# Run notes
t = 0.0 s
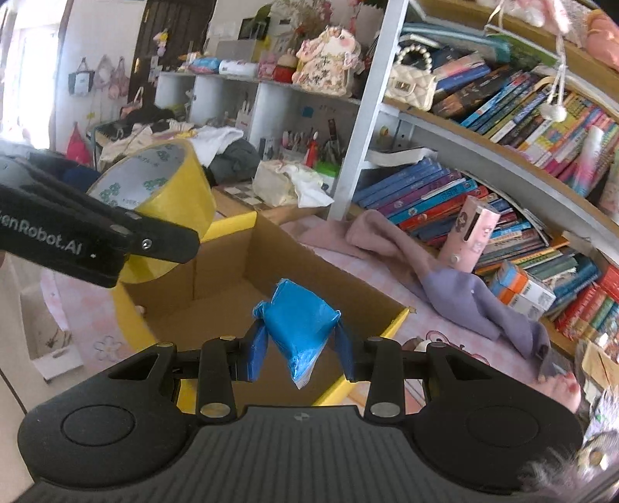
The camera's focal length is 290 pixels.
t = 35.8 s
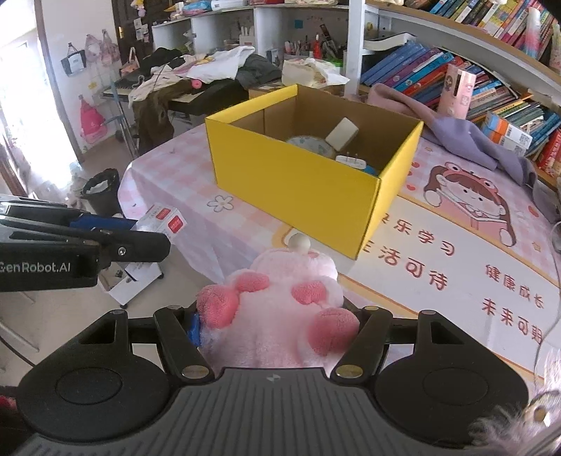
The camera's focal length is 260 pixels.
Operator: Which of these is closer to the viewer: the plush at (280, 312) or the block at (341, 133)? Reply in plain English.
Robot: The plush sits closer.
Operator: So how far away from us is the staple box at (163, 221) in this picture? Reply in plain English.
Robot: Around 16.7 cm.
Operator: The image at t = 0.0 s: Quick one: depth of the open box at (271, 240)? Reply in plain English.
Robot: 37.5 cm, roughly.
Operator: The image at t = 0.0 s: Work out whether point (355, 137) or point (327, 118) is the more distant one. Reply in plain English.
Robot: The more distant is point (327, 118).
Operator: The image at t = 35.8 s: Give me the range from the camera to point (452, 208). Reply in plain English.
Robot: It's 35.7 cm away.
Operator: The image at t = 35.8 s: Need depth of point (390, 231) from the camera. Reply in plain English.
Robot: 32.6 cm or so.
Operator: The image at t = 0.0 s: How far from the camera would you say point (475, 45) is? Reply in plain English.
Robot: I'd say 38.1 cm.
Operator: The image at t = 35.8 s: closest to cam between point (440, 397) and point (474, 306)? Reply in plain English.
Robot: Point (440, 397) is closer to the camera.
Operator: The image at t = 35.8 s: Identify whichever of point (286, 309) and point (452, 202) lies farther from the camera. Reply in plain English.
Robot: That's point (452, 202).
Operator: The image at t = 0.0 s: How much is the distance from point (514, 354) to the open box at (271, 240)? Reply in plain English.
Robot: Around 50.4 cm.
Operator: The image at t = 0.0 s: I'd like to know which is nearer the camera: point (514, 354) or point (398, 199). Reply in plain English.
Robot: Point (514, 354), by the look of it.
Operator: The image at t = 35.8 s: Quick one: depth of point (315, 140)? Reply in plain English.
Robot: 41.4 cm from the camera.
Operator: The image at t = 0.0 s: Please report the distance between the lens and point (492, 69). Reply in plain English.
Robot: About 41.1 cm from the camera.
